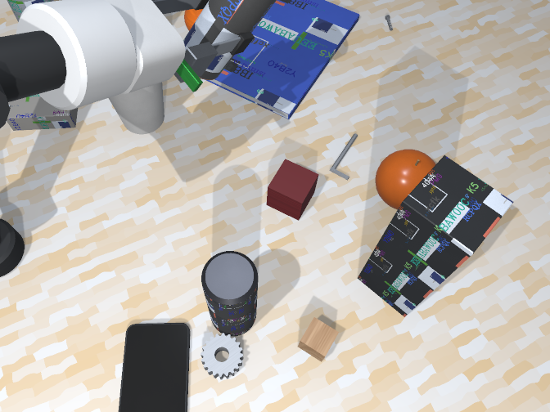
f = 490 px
Estimate the distance that separates the can at column 231, row 292 and the box at column 432, row 235. I need it in millimetres. Answer in JSON. Answer: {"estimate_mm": 184}
Distance of the box at column 432, row 235 from the lens? I need it in millimetres. Answer in JSON. Answer: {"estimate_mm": 426}
i need the depth for the gear at column 217, row 347
I need it in millimetres. Answer in JSON. Answer: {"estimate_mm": 533}
Range to the can at column 231, row 292? I need it in millimetres. Answer in JSON. Answer: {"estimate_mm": 446}
Let me check the distance from the gear at column 217, row 347 to the cube at column 291, row 189. I need it in millimetres. Answer in JSON. Answer: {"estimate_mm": 205}
